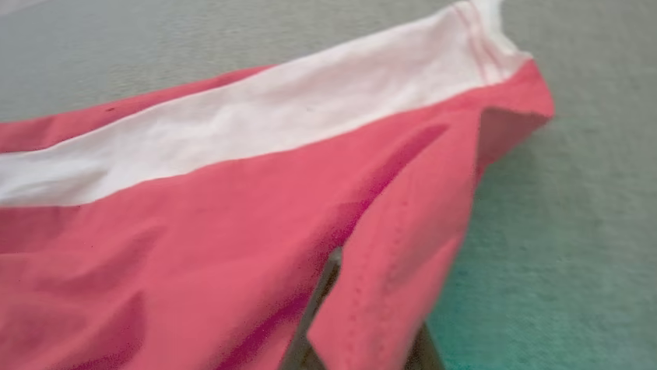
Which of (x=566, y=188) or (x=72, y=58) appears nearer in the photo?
(x=566, y=188)

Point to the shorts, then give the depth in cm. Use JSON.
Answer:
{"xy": [131, 227], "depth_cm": 15.2}

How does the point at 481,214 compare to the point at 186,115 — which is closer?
the point at 481,214

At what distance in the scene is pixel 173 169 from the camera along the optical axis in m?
0.16

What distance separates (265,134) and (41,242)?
0.10 m

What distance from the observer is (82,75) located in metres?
0.26

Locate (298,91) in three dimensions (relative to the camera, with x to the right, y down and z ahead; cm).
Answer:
(-1.2, -3.8, 16.3)

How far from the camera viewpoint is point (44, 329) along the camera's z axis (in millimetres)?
133

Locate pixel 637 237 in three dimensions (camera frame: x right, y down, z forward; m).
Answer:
(0.101, 0.017, 0.116)

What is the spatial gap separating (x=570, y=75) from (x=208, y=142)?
0.492ft

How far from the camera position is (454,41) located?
148 millimetres

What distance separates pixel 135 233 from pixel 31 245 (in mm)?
56

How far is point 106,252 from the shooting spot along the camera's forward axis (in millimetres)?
145

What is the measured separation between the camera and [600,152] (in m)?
0.13

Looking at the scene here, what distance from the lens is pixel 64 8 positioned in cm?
33.5

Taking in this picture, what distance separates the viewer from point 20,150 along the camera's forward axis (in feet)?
0.65

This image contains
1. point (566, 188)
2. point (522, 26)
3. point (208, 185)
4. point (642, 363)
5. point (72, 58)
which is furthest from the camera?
point (72, 58)

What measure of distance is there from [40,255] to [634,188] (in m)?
0.22
